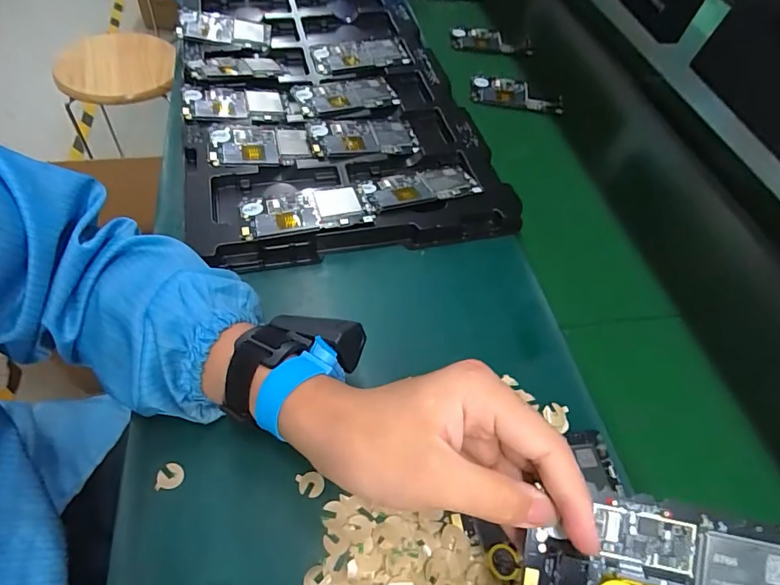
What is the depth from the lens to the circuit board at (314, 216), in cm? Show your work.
Edges: (241, 225), (372, 208)
Physical size parallel to the image plane ≈ 12.8 cm
Size in the image = √((372 - 241)² + (225 - 208)²) = 132 px
Focal length ≈ 450 px
Distance from the camera = focal length · physical size / size in the image = 450 · 12.8 / 132 = 43.6 cm
